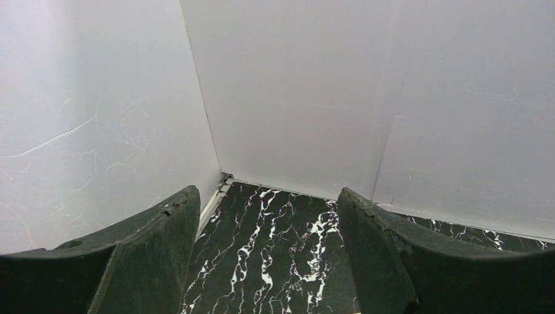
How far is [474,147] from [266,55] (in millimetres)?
416

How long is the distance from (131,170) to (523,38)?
62.6cm

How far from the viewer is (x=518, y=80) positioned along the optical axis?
42.6cm

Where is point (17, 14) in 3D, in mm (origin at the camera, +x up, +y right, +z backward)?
(151, -264, -290)

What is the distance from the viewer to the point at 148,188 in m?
0.524

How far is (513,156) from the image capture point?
493 millimetres

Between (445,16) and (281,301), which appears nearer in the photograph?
(445,16)

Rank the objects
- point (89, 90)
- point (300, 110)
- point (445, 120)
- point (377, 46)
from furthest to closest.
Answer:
point (300, 110) → point (445, 120) → point (377, 46) → point (89, 90)

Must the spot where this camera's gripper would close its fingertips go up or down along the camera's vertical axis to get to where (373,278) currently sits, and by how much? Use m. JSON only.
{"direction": "down", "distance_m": 0.023}

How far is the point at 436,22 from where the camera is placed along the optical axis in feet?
1.360

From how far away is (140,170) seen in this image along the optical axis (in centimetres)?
49.7

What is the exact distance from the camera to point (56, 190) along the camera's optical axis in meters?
0.361

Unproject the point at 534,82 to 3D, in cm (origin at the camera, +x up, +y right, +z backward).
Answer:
(11.6, 39.5, -42.1)

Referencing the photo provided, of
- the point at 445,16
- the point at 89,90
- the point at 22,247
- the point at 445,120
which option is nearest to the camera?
the point at 22,247

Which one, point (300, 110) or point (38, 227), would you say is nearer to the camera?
point (38, 227)

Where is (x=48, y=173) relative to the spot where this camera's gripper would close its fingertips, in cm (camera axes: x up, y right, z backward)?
(0.2, -27.6, -19.8)

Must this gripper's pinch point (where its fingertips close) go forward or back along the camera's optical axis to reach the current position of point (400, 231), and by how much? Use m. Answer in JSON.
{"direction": "back", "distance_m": 0.063}

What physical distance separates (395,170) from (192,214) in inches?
21.24

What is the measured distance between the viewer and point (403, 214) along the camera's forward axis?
63.0cm

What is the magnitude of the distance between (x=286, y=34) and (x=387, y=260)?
1.576 ft

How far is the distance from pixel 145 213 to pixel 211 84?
545 mm

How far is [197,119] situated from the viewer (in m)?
0.639

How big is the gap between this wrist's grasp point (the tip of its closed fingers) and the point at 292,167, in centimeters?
52.9

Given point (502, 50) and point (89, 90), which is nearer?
point (89, 90)

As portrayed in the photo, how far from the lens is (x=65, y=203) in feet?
1.230

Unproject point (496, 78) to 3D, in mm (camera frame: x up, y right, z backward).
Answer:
(127, 347, -432)

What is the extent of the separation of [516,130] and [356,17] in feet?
1.074
